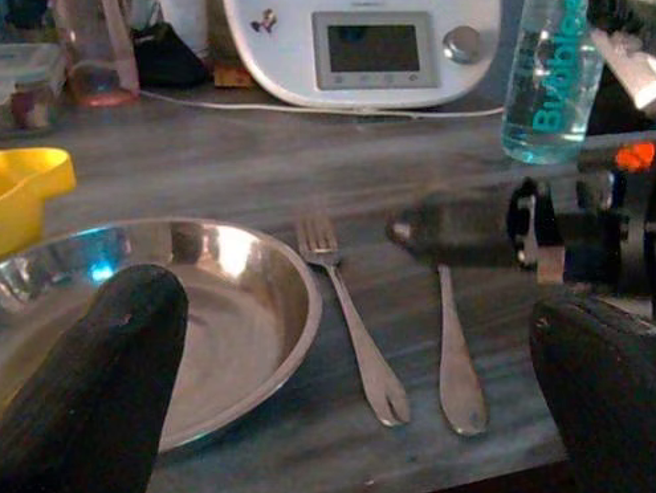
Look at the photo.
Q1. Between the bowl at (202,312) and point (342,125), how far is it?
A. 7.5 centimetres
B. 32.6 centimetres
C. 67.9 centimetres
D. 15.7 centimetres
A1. B

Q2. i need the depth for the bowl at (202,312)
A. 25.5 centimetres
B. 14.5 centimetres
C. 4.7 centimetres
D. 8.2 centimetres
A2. A

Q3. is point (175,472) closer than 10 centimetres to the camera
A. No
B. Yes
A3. A

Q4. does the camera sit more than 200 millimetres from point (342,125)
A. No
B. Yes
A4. B

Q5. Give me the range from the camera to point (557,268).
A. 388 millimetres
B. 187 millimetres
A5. B

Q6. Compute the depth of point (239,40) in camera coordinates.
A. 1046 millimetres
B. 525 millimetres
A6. B

